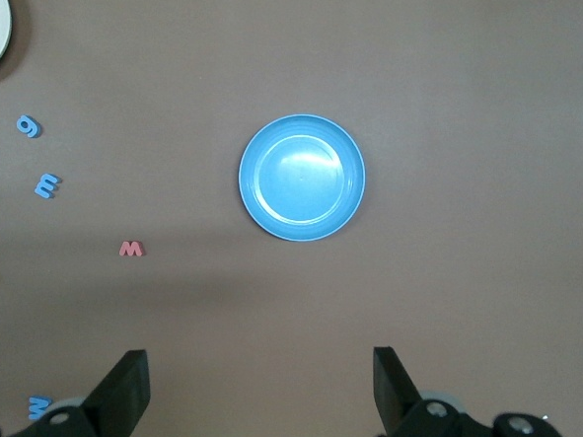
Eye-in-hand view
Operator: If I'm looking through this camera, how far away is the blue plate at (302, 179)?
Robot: Around 24.2 in.
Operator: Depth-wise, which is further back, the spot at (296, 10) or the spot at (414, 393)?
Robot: The spot at (296, 10), by depth.
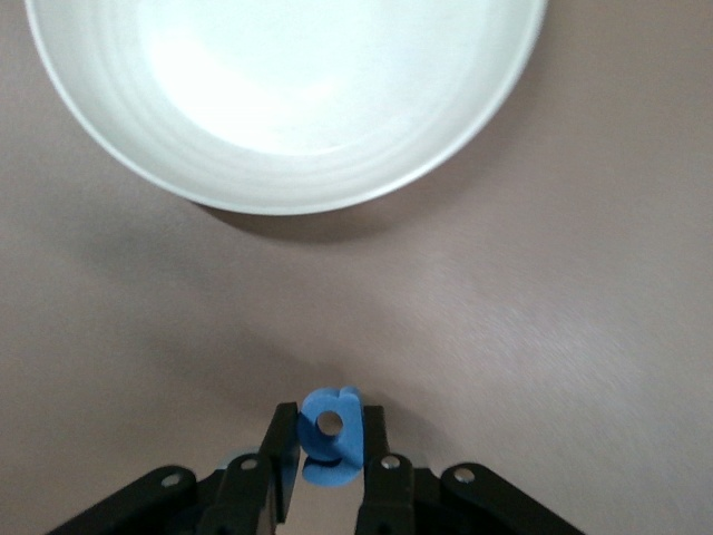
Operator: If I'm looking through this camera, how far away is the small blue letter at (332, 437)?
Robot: Around 6.1 in.
